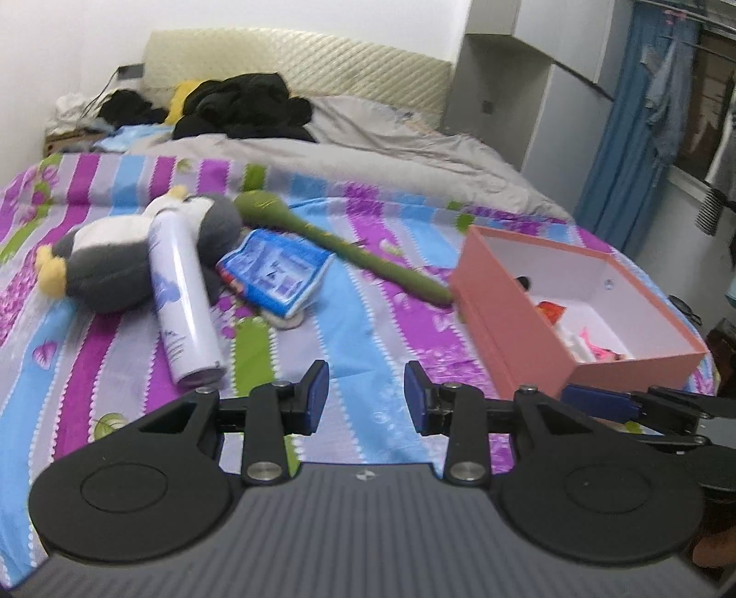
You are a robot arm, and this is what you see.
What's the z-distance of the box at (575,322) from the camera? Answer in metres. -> 0.547 metres.
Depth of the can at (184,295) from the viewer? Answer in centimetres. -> 32.3 centimetres.
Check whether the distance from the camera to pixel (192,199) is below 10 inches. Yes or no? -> No.
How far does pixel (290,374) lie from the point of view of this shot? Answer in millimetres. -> 354 millimetres.
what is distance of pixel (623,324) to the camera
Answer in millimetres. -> 511 millimetres.
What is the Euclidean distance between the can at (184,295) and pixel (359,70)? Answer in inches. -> 73.7 inches.
